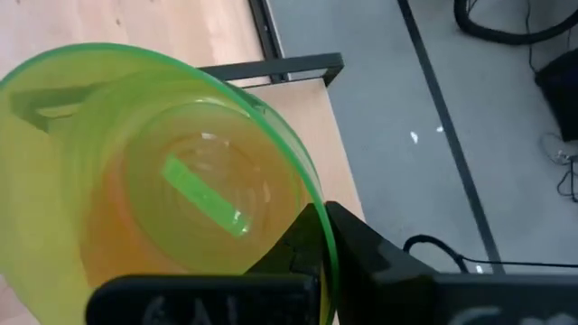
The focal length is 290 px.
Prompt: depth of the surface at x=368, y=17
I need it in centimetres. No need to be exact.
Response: 154

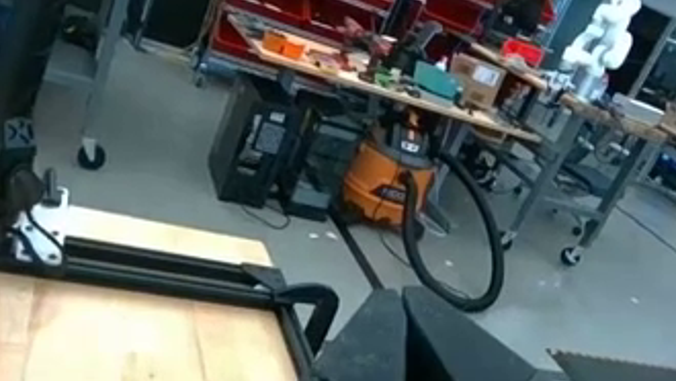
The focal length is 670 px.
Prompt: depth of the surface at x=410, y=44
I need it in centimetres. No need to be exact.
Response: 362

